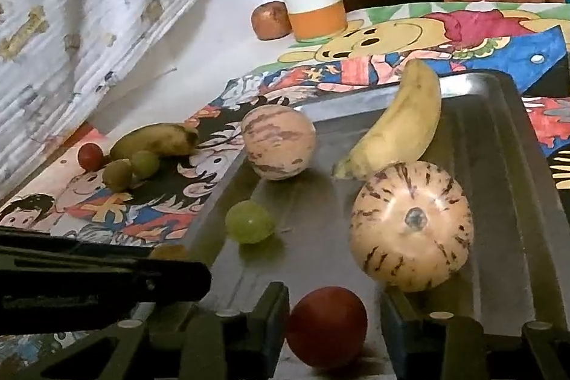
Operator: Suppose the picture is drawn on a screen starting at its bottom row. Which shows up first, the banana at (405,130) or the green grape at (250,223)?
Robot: The green grape.
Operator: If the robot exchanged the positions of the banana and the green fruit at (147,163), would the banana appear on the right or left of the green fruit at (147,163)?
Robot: Left.
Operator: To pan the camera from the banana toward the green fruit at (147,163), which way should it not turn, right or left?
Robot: Right.
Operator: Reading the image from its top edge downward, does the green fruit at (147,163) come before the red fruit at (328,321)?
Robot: Yes.
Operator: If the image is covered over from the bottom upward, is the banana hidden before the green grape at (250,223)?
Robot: No.
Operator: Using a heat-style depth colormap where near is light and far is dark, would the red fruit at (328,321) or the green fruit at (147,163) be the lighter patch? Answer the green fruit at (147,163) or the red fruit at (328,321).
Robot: The red fruit.
